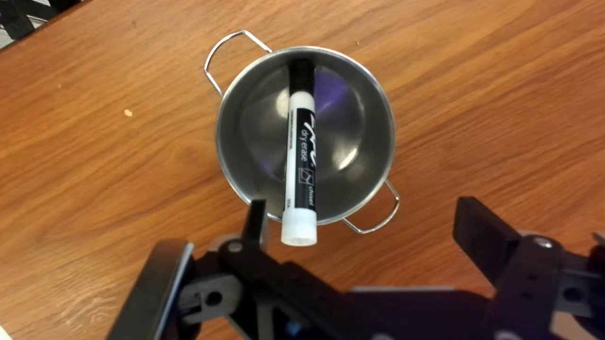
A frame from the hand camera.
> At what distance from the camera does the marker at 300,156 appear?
8.0 in
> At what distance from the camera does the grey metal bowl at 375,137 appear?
8.5 in
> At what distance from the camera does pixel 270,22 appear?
9.2 in
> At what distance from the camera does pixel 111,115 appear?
9.7 in
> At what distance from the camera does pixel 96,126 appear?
9.8 in
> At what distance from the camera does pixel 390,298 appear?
3.6 in
